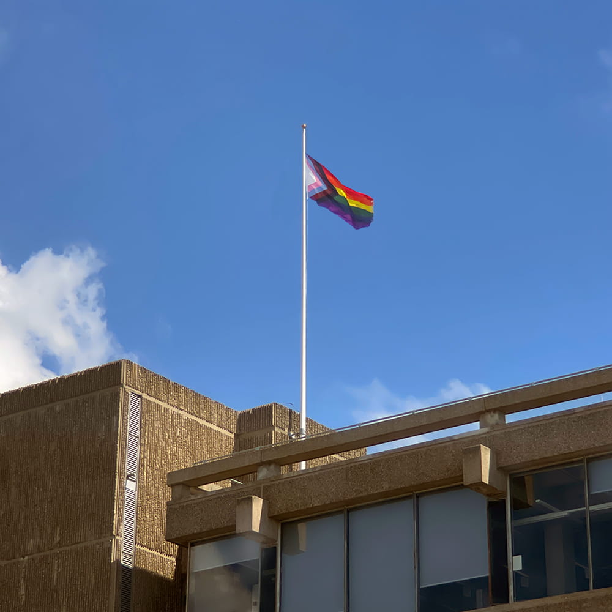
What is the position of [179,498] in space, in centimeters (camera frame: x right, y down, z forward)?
(-243, 368, 2306)

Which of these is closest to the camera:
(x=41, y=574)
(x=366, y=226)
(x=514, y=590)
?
(x=514, y=590)

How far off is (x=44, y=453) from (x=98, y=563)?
296 cm

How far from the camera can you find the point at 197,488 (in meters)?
23.7

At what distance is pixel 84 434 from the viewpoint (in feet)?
79.8

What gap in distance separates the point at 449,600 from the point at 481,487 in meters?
1.91

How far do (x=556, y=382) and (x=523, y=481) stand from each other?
1.68 m

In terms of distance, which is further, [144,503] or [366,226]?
[366,226]

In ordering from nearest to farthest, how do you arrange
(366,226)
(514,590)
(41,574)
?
(514,590), (41,574), (366,226)

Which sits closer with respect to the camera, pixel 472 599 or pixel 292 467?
pixel 472 599

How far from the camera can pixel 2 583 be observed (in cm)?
2394

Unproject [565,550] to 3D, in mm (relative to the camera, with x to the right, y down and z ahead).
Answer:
(4014, 3787, 18672)

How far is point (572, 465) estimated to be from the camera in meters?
19.1

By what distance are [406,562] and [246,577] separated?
3.26 metres

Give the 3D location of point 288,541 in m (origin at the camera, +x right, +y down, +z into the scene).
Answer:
(-0.31, 4.23, 21.61)

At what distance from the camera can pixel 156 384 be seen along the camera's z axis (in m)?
25.0

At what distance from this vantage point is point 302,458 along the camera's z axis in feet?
71.7

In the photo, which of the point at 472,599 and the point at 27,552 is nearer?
the point at 472,599

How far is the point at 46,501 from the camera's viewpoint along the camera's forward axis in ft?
79.2

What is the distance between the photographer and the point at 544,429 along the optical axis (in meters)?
19.3

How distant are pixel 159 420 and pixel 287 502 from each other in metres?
4.46

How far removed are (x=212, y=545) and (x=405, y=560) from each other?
13.3ft

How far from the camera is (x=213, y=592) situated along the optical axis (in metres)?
22.1
